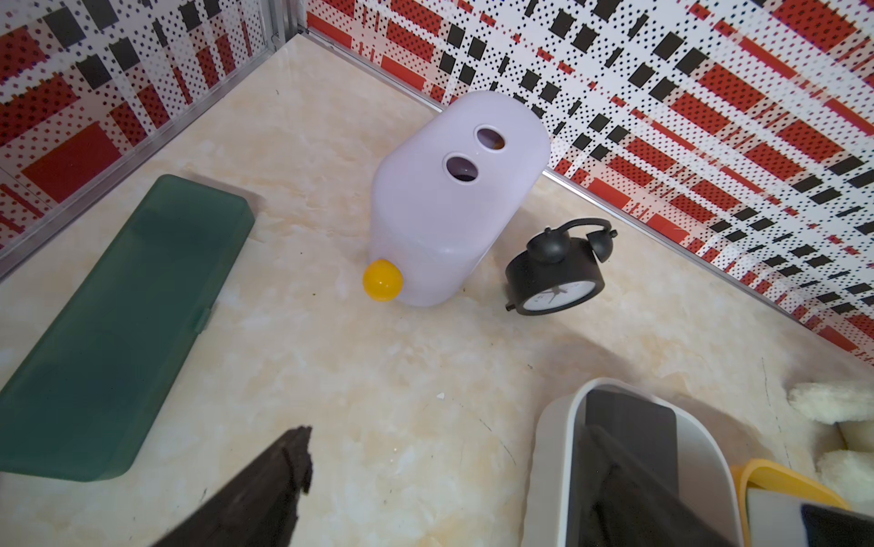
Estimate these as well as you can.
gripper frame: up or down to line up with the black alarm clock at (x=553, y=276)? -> Down.
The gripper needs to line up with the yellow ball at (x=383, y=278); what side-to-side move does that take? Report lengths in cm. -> 4.3 cm left.
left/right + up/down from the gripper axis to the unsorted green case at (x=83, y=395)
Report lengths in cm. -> 21.4 cm left; 5.7 cm down.
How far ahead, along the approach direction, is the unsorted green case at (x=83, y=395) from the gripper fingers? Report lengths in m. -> 0.070 m.
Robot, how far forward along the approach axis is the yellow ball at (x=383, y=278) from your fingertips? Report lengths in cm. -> 13.9 cm.
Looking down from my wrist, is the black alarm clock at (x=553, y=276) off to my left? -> No.
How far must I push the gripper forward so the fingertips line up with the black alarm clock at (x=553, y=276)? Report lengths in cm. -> 17.6 cm.
